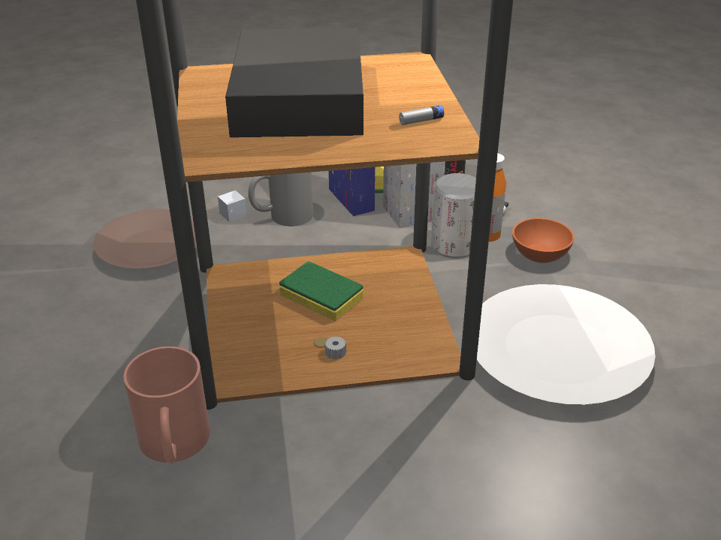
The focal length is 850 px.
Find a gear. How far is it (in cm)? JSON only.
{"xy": [335, 347], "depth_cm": 109.0}
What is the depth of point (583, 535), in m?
0.883
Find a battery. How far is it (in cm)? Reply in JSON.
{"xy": [421, 115], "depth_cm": 94.4}
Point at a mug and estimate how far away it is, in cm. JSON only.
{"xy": [169, 410], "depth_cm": 91.9}
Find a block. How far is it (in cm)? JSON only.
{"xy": [232, 205], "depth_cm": 136.5}
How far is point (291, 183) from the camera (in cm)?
131.9
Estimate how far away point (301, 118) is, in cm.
91.3
